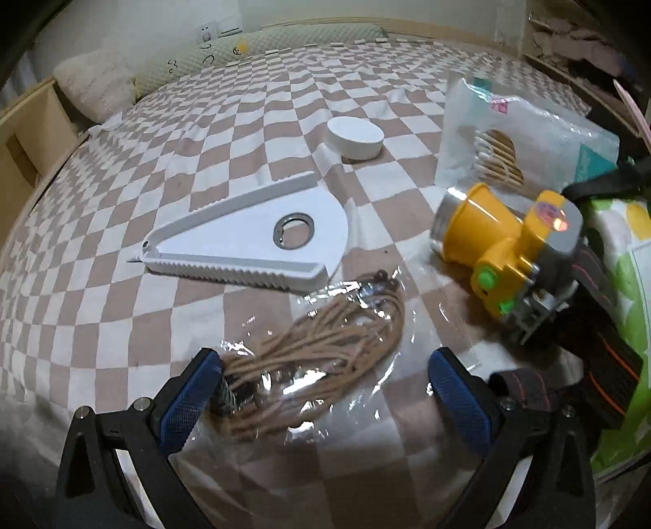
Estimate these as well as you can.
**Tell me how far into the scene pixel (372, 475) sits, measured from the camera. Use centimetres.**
~8.3 cm.

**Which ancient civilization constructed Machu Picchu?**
The Inca civilization

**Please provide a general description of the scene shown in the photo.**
The photo shows several objects resting on a bed covered with a brown-and-white checkered fabric. Among them are a bundle of brown cord in a clear plastic bag, a white plastic item with a serrated edge, a round white object, and a yellow device with dark straps. Two black gripper fingers with blue pads extend into view from the bottom.

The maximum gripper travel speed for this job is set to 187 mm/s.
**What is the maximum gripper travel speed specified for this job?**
The maximum gripper travel speed is 187 mm/s.

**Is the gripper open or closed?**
The gripper is open.

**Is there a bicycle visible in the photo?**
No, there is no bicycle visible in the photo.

